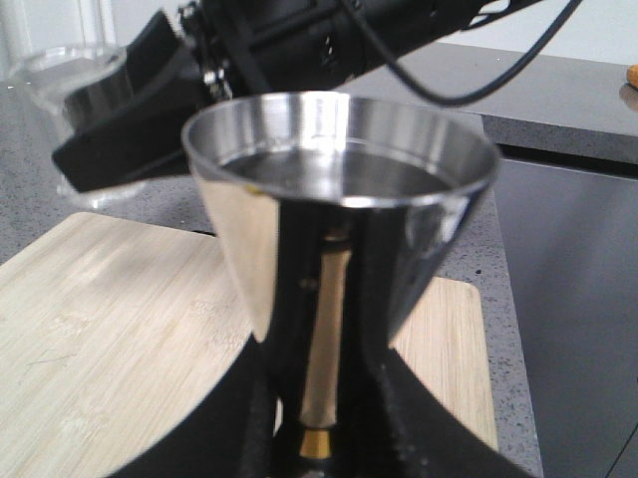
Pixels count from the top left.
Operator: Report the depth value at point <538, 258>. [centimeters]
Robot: ~78.0 cm.
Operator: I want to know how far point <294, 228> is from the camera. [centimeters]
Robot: ~6.0 cm.
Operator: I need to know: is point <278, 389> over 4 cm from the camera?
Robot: Yes.
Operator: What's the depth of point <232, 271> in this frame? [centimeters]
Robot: ~7.9 cm.
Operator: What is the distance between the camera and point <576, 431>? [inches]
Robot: ~36.1 in.
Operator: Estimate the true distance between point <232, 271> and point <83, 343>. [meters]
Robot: ~0.199 m.
